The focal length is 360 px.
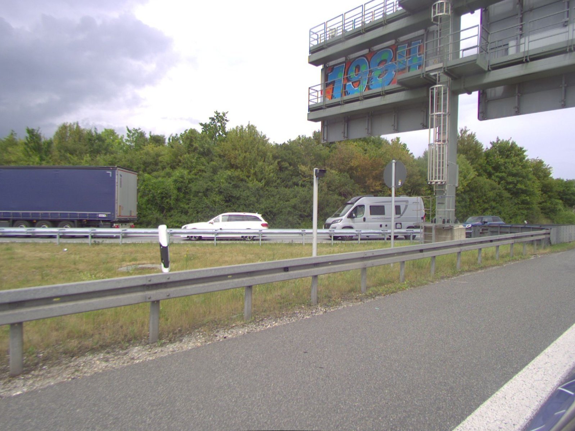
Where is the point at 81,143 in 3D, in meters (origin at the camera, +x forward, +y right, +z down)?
(34.23, -19.99, -6.76)

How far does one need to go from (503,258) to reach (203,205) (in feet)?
68.0

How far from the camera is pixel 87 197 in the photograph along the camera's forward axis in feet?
65.6

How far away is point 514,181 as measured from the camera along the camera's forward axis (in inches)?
1458

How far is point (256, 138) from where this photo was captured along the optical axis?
95.6 feet

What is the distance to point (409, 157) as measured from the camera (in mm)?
32799

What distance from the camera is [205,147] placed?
29.8m

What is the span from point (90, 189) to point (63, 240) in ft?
12.1

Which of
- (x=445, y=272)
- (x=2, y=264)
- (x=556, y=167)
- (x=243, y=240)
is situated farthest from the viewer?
(x=556, y=167)

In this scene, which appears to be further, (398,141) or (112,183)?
(398,141)

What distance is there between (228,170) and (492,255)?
67.2 ft

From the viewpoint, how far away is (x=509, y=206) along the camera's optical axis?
117ft

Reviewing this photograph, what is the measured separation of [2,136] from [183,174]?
78.0 feet

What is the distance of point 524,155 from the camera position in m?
37.1

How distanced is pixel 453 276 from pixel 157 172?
26.3m

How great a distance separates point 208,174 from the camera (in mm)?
27783

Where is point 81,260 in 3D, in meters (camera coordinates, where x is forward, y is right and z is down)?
(11.10, -6.45, 1.35)

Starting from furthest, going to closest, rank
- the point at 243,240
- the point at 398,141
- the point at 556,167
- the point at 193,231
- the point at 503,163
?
the point at 556,167 > the point at 503,163 > the point at 398,141 > the point at 243,240 > the point at 193,231

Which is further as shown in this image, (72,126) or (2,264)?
(72,126)

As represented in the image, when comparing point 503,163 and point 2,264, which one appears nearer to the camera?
point 2,264

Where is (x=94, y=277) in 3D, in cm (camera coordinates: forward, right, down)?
(846, -460, 141)

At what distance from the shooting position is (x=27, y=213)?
65.9 ft

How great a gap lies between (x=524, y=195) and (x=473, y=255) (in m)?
30.9
